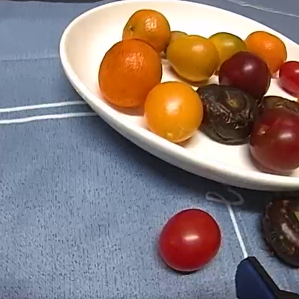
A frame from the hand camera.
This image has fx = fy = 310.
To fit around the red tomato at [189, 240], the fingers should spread 3.1 centimeters.
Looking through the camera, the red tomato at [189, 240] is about 13.4 centimeters away.
